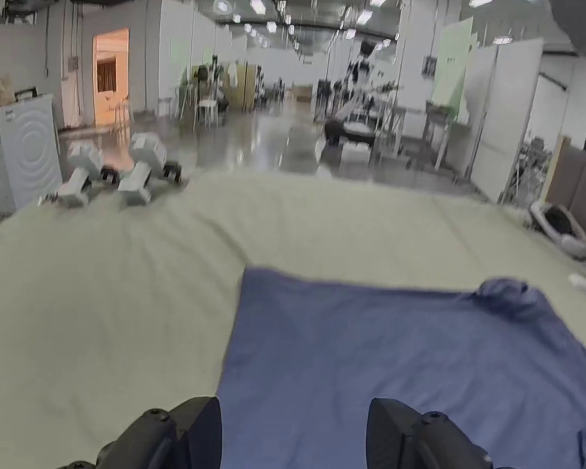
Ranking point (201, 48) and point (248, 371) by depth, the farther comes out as point (201, 48).
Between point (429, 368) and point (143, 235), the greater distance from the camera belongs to point (143, 235).
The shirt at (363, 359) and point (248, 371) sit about 6 inches from each other.
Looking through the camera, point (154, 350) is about 13 inches away.
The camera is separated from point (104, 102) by 227 inches.
